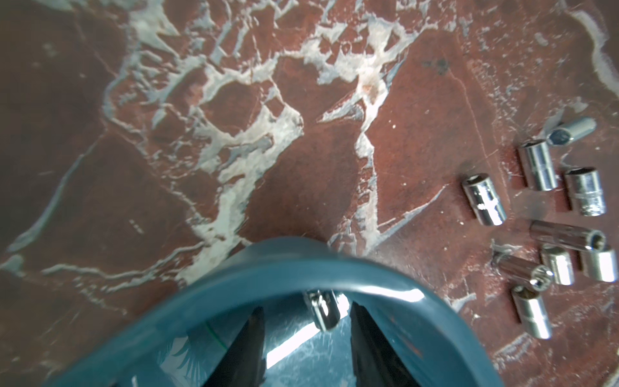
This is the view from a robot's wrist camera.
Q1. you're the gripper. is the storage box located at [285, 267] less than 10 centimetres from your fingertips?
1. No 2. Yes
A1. 2. Yes

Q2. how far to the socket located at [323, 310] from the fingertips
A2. 0.7 centimetres.

